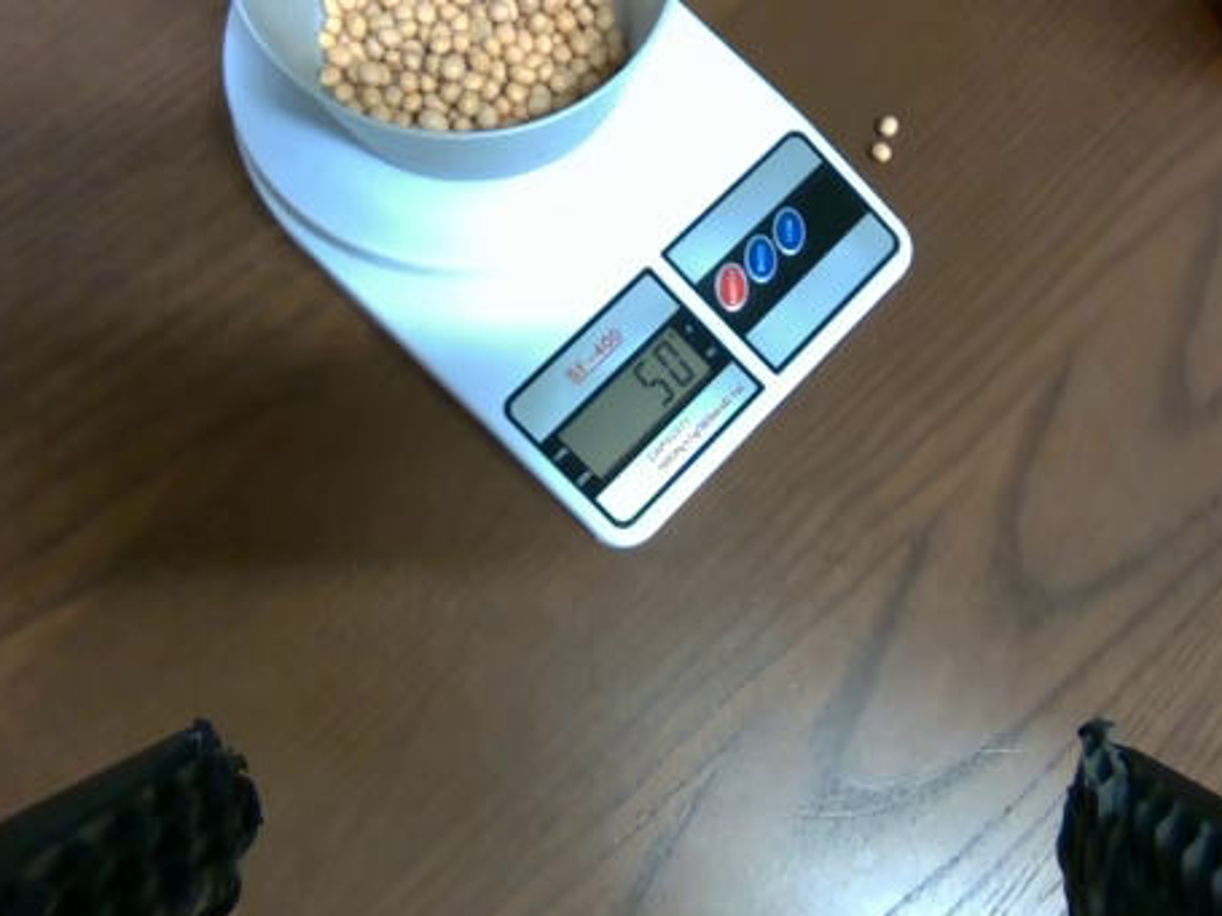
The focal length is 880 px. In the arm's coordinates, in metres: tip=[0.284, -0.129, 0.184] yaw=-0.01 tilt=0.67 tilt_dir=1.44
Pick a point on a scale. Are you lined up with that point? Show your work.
Scale: pixel (619, 291)
Where the gripper would land, going straight down: (602, 708)
Gap right in the picture: about 0.001 m
Gap up in the picture: about 0.131 m
Picture right, in the arm's axes = (cos(yaw), sin(yaw)) = (cos(-0.01), sin(-0.01)) = (1.000, -0.010)
Picture up, in the arm's axes = (-sin(yaw), cos(yaw)) = (0.010, 1.000)
Move = gap right * picture right + gap up * picture up = 0.001 * (1.000, -0.010) + 0.131 * (0.010, 1.000) = (0.002, 0.131) m
Goal = tip + move = (0.284, -0.129) + (0.002, 0.131) = (0.286, 0.002) m
Length of the move = sqrt(0.002^2 + 0.131^2) = 0.131 m
Lined up (within 0.02 m)? 0.131 >= 0.02, so no
